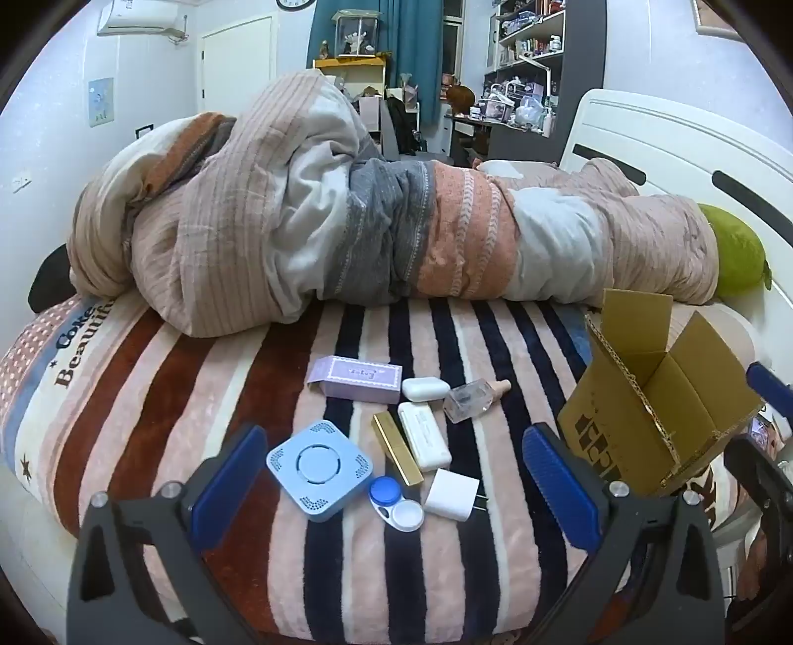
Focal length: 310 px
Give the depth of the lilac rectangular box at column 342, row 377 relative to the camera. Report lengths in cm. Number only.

33.9

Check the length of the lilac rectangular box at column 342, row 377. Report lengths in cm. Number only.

10.8

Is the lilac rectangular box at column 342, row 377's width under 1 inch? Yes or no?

No

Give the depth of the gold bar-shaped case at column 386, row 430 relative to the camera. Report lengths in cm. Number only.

30.7

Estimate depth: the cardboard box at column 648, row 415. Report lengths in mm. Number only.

150

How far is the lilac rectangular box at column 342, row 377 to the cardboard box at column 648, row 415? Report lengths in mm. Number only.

301

